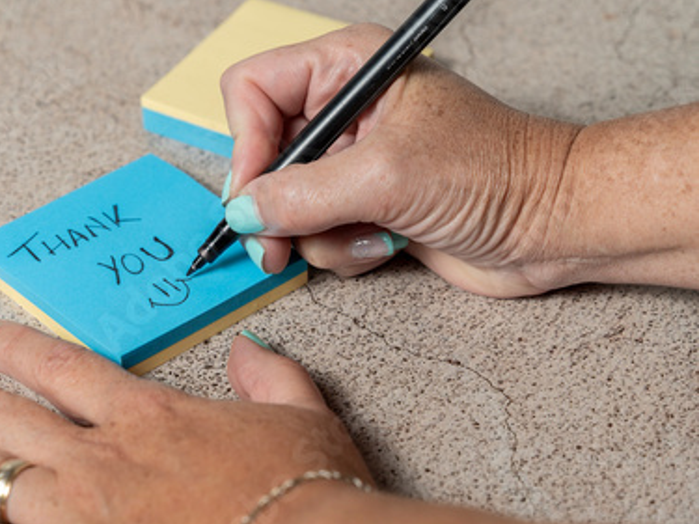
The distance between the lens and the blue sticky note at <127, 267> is 19.8 in.
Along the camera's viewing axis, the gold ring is 16.8 in out.
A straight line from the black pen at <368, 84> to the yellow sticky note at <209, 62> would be 4.2 in long.
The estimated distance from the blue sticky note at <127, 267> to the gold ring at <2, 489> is 3.9 in.
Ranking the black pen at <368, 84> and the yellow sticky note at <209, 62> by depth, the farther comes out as the yellow sticky note.
